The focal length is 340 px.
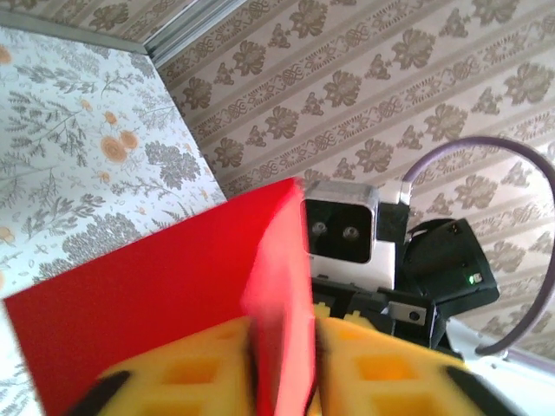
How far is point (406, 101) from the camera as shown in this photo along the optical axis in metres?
0.605

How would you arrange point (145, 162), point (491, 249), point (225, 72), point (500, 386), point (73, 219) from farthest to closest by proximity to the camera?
point (225, 72) > point (491, 249) > point (145, 162) > point (73, 219) > point (500, 386)

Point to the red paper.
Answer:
(148, 312)

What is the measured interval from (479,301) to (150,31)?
2.301 ft

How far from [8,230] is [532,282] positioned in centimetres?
80.2

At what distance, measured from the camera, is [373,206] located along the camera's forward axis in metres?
0.179

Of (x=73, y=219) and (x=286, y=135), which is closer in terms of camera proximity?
(x=73, y=219)

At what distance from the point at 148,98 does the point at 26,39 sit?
196mm

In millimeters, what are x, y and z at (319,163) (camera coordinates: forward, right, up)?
(682, 79, 91)

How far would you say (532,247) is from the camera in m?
0.608

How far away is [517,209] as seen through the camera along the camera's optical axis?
59.6 centimetres

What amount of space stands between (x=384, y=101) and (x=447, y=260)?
44.1cm

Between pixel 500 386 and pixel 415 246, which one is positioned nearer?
pixel 415 246

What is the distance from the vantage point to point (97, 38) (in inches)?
21.43

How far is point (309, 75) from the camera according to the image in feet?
2.105

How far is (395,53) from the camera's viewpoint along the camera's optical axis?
23.16 inches

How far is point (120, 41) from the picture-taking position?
0.604 m

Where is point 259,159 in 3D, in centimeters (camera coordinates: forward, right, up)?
(71.7, -4.4, 10.3)
